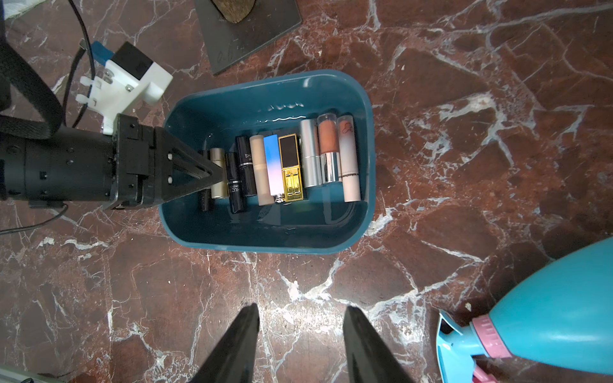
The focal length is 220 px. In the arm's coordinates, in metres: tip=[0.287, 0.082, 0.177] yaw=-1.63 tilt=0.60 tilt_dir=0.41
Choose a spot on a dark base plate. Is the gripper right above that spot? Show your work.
Dark base plate: pixel (252, 36)
Going straight down, the gripper lands at: (343, 246)
Gap right in the image ≈ -0.123 m
Gap up in the image ≈ 0.267 m
Image right, in the arm's axes = (cos(yaw), sin(yaw)) = (cos(-1.63), sin(-1.63)) = (-0.059, -0.998)
Image up, in the arm's axes = (-sin(yaw), cos(yaw)) = (0.998, -0.059)
Move = gap right × image right + gap up × image up = -0.123 × (-0.059, -0.998) + 0.267 × (0.998, -0.059) = (0.274, 0.107) m
Target = tip + move = (0.287, 0.082) + (0.274, 0.107) = (0.561, 0.189) m
Length of the move = √(0.274² + 0.107²) = 0.294 m
Lined up (within 0.02 m)? 0.294 ≥ 0.02, so no
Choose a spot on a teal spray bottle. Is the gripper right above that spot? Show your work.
Teal spray bottle: pixel (547, 315)
Going straight down, the gripper lands at: (343, 246)
Gap right in the image ≈ 0.162 m
Gap up in the image ≈ -0.032 m
Image right, in the arm's axes = (cos(yaw), sin(yaw)) = (cos(-1.63), sin(-1.63)) = (-0.059, -0.998)
Image up, in the arm's axes = (-sin(yaw), cos(yaw)) = (0.998, -0.059)
Move = gap right × image right + gap up × image up = 0.162 × (-0.059, -0.998) + (-0.032) × (0.998, -0.059) = (-0.041, -0.160) m
Target = tip + move = (0.287, 0.082) + (-0.041, -0.160) = (0.246, -0.078) m
Length of the move = √((-0.041)² + (-0.160)²) = 0.165 m
Lined up (within 0.02 m)? 0.165 ≥ 0.02, so no
